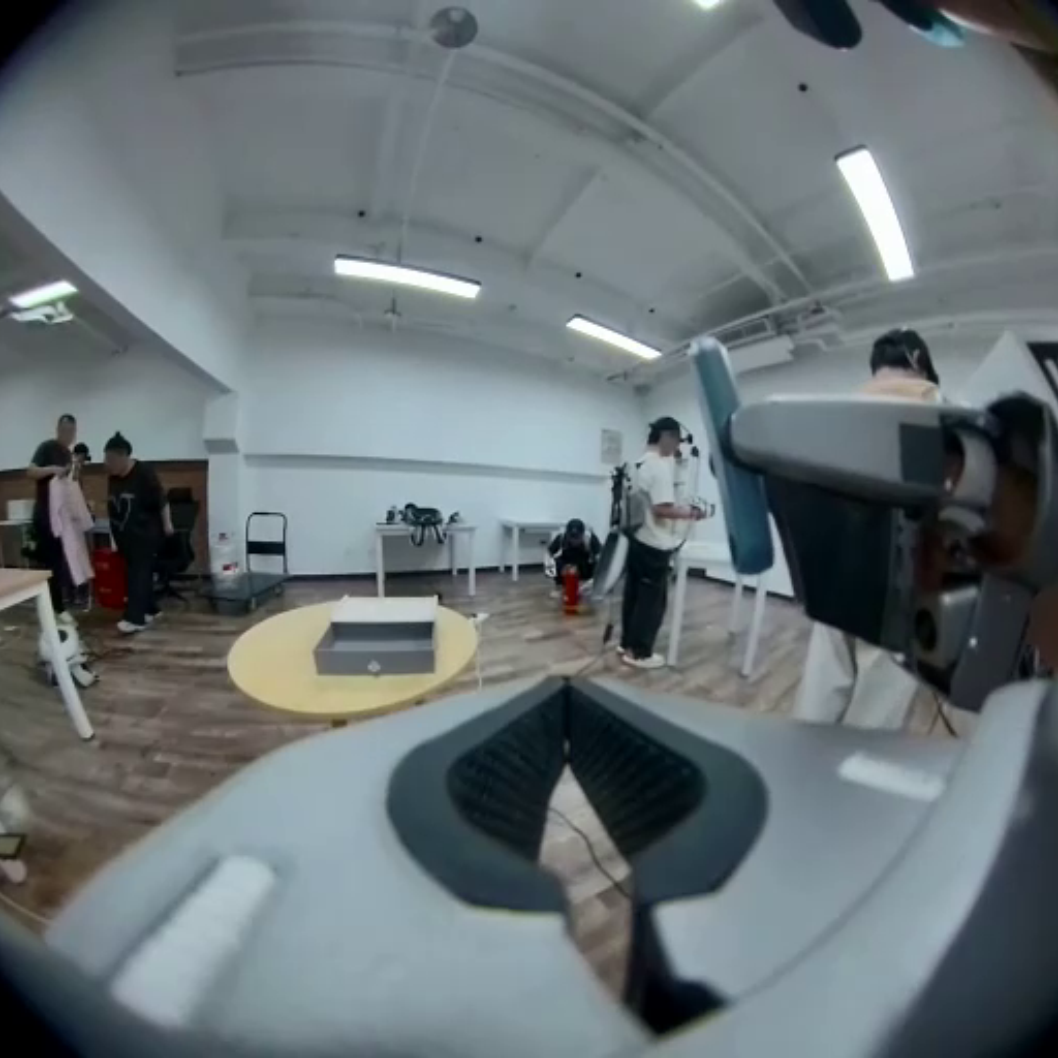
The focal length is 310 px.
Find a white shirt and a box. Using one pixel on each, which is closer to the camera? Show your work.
White shirt: at (654, 476), depth ≈ 165.3 cm
Box: at (372, 637), depth ≈ 58.2 cm
Depths: 58.2 < 165.3
Answer: box
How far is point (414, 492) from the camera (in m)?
3.30
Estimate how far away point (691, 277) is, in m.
2.34
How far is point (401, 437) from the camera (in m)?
3.13
